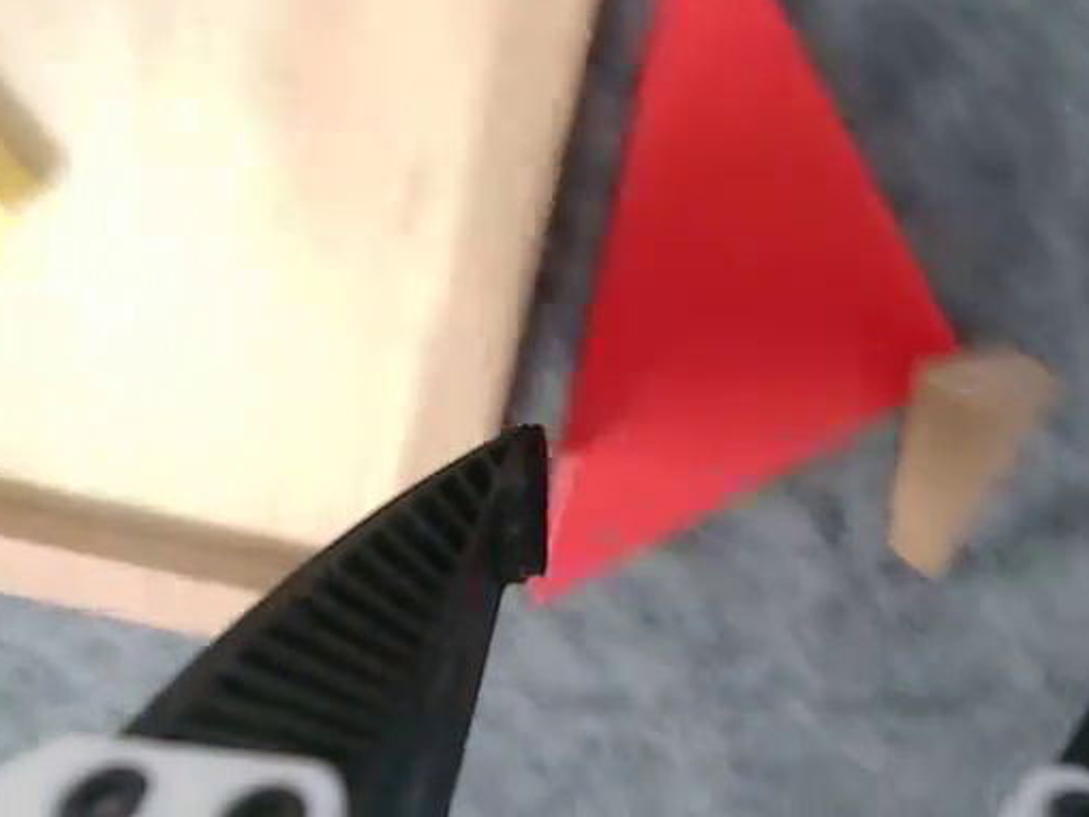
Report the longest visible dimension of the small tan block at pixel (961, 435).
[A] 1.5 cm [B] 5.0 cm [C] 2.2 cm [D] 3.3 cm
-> D
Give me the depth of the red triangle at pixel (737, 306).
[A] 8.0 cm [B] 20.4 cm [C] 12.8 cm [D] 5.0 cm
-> C
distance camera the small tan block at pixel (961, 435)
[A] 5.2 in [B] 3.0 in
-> A
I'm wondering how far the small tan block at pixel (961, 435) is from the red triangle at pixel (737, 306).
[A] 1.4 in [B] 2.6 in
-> A
